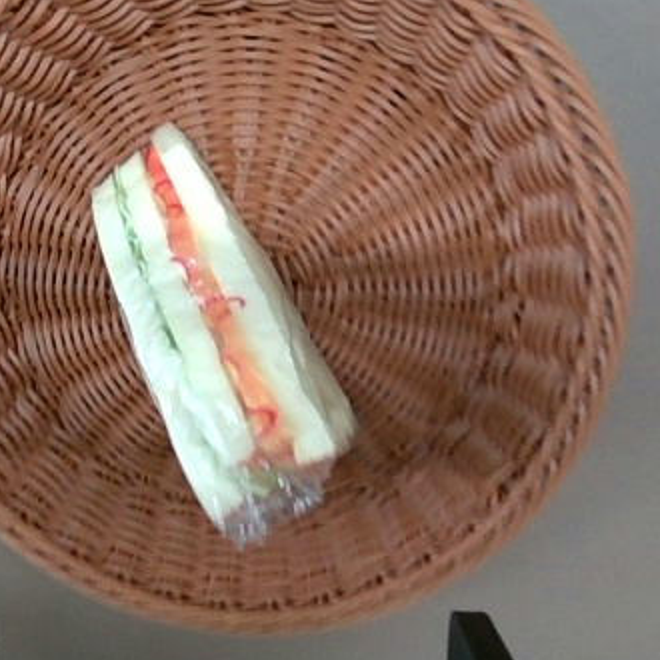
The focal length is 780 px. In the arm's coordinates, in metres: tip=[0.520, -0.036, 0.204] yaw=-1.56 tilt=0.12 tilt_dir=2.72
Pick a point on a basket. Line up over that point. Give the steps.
Basket: pixel (401, 129)
Going straight down, the gripper lands at: (255, 474)
Error right in the image ≈ 0.051 m
Error up in the image ≈ 0.104 m
Image right, in the arm's axes = (cos(yaw), sin(yaw)) = (cos(-1.56), sin(-1.56)) = (0.011, -1.000)
Image up, in the arm's axes = (-sin(yaw), cos(yaw)) = (1.000, 0.011)
Move = error right * image right + error up * image up = 0.051 * (0.011, -1.000) + 0.104 * (1.000, 0.011) = (0.105, -0.050) m
Target = tip + move = (0.520, -0.036) + (0.105, -0.050) = (0.625, -0.086) m
Length of the move = sqrt(0.105^2 + (-0.050)^2) = 0.116 m
Lined up already (within 0.02 m)? 0.116 >= 0.02, so no
